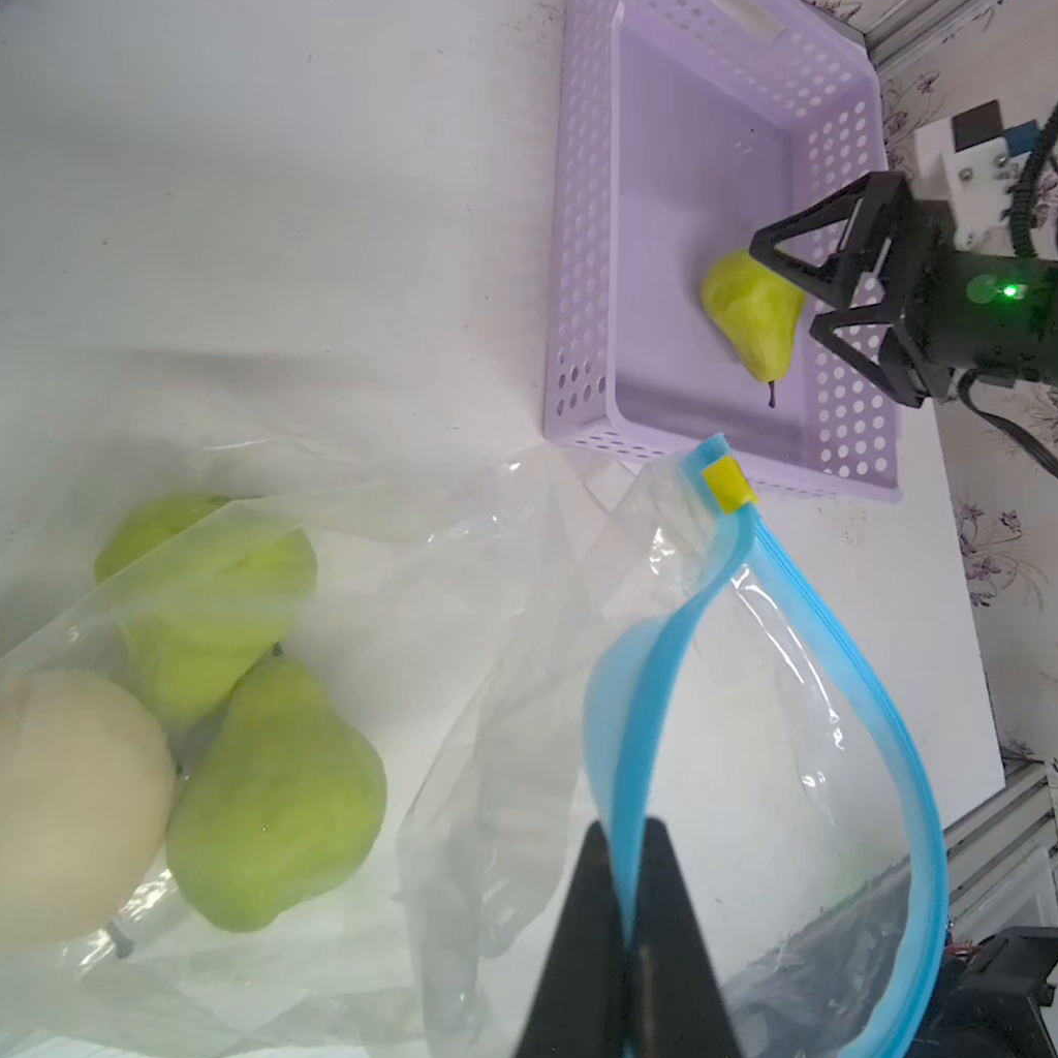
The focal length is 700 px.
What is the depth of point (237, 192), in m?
0.334
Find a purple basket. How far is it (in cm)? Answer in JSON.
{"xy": [720, 103], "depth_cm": 56.1}
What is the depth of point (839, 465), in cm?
52.7
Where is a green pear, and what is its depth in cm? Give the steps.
Position in the image: (280, 810)
Endpoints: (199, 764), (369, 851)
Span in pixels = √((369 - 199)² + (851 - 764)²) = 191 px
Actual span ≈ 7.0 cm
Distance = focal length · actual span / span in pixels = 700 · 7.0 / 191 = 25.7 cm
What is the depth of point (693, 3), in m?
0.497
